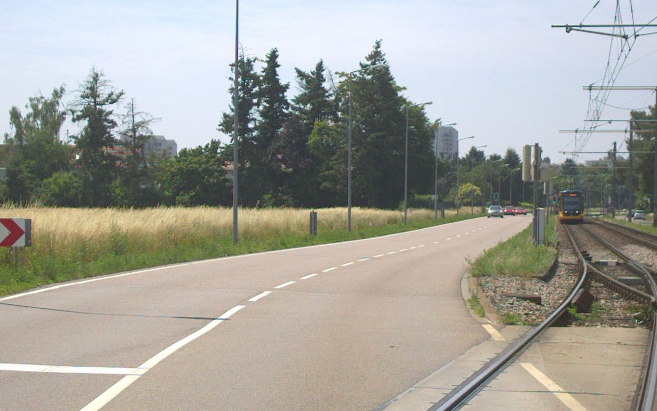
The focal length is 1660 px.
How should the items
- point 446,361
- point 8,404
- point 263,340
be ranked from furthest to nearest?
point 263,340 → point 446,361 → point 8,404

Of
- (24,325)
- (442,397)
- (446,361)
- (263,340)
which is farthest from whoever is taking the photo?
(24,325)

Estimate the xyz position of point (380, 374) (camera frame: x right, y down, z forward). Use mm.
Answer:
(470, 1512, 14981)

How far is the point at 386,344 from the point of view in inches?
705

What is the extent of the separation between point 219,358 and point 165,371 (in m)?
1.44

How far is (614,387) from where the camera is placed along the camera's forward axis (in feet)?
46.9

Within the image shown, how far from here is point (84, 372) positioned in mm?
14517

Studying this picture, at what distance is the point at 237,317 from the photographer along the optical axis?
21.6 m

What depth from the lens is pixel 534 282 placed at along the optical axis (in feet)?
106

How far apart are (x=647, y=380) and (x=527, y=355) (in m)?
2.38

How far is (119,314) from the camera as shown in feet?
70.9

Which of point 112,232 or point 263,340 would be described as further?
point 112,232

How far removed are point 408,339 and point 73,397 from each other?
6581 millimetres

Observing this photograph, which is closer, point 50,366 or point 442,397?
point 442,397

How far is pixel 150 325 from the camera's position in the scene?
19956 millimetres

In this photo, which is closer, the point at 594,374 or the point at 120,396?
the point at 120,396

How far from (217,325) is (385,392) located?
6.88 meters

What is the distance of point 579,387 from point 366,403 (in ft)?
8.03

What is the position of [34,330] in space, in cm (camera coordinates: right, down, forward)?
(-329, 139, 1849)

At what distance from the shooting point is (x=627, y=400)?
531 inches

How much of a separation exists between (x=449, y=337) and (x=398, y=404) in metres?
6.31

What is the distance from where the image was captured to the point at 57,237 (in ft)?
112

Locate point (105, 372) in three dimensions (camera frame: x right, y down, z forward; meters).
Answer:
(-1.96, 1.45, 14.48)
